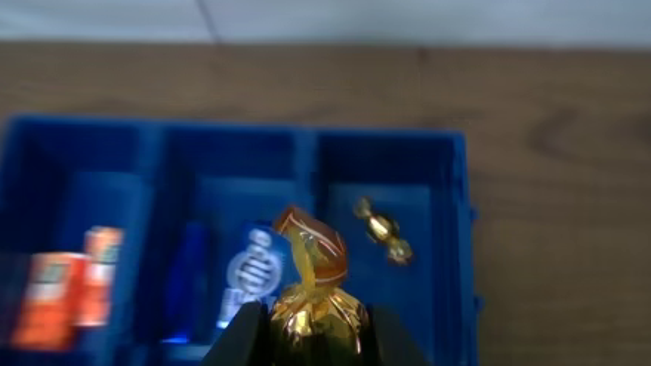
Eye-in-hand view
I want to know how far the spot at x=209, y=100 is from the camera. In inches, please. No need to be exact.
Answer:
approximately 16in
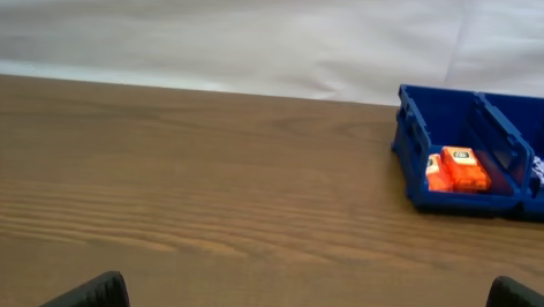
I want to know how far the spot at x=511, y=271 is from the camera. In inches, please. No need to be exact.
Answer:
approximately 12in
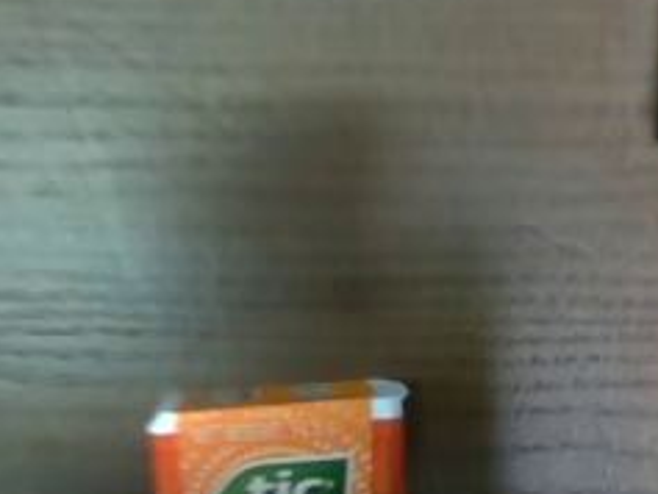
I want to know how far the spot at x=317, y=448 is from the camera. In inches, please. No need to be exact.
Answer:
approximately 5in
